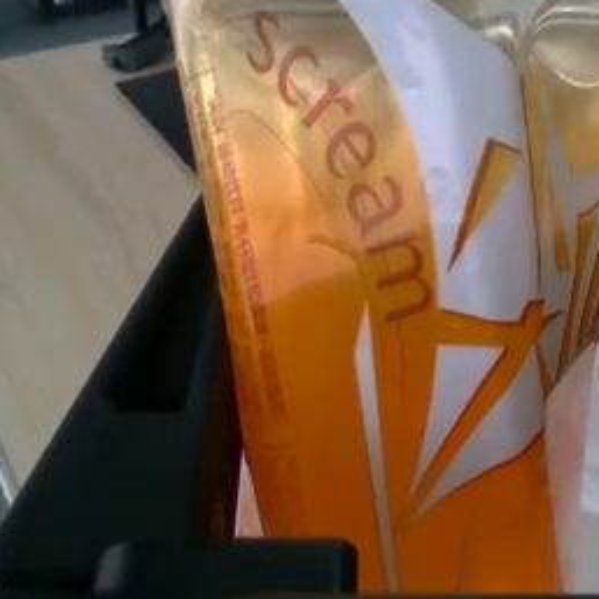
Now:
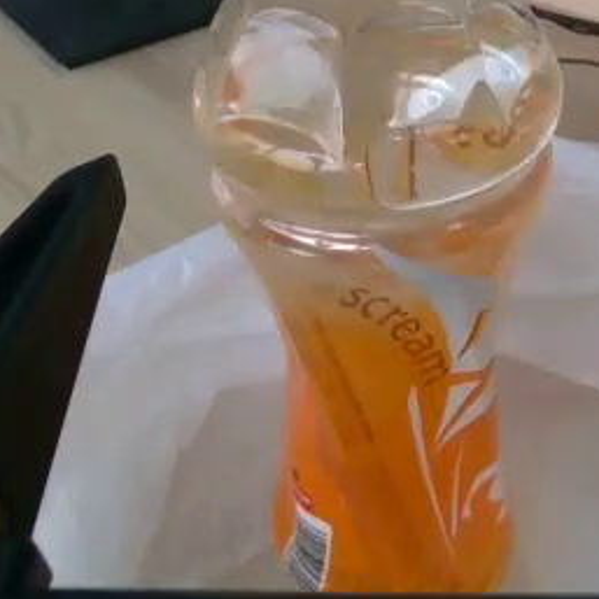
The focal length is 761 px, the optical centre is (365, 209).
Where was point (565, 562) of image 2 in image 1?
out of view
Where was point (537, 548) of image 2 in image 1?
out of view
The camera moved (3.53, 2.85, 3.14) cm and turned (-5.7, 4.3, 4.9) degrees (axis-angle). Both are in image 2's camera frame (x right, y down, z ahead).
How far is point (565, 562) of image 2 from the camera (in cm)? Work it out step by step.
Same point in image 1: out of view, so can't triangulate
Estimated depth ≈ 20.0 cm
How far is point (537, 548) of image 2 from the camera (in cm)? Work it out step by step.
Same point in image 1: out of view, so can't triangulate
Estimated depth ≈ 20.3 cm
